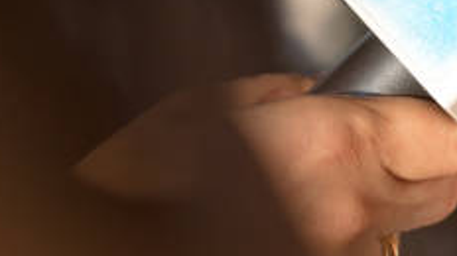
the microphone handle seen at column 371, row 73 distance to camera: 497mm.
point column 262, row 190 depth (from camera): 467mm.
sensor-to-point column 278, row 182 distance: 473mm.
